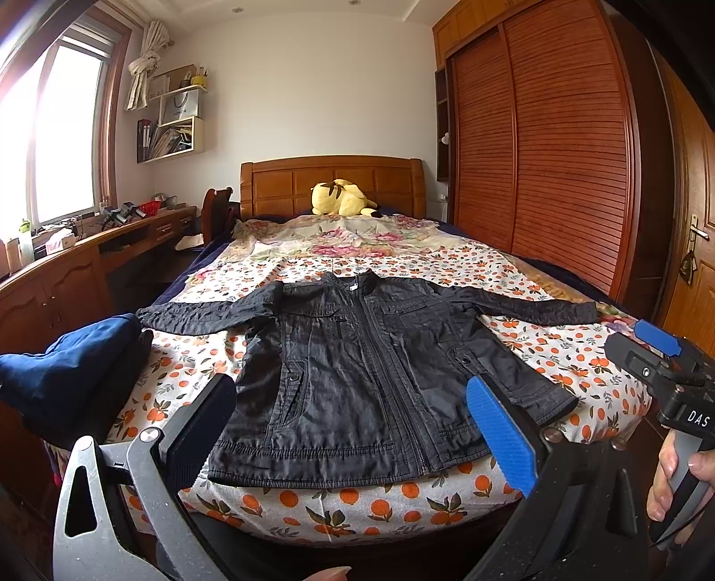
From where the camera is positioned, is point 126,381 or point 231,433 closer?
point 231,433

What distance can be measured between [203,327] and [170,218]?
4.610 ft

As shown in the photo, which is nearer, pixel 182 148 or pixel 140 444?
pixel 140 444

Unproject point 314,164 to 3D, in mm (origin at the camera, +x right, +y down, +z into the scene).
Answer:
(-252, -1011, 1839)

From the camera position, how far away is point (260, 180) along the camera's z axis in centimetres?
181.8

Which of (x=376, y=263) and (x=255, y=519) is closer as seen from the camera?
(x=255, y=519)

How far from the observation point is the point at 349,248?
125.3 centimetres

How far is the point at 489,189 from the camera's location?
130.2 centimetres

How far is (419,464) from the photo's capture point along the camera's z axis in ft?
0.837

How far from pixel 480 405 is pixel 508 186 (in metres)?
1.409

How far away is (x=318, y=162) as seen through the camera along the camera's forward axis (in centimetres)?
183.9

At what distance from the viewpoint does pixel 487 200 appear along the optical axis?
1.338 metres

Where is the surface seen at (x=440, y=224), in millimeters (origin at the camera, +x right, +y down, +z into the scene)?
(606, -519, 1715)

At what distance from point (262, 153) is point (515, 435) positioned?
7.273ft

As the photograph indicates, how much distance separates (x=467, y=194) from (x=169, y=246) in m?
1.995

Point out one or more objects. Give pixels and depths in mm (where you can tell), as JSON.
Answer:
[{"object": "yellow plush toy", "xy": [342, 197], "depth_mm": 1744}, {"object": "wardrobe", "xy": [559, 157], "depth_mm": 730}, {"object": "black zip jacket", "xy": [367, 371], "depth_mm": 431}, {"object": "bed", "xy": [402, 514], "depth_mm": 226}, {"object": "wooden desk", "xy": [67, 268]}]

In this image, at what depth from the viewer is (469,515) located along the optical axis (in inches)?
8.86

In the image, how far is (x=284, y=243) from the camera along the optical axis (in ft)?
4.420
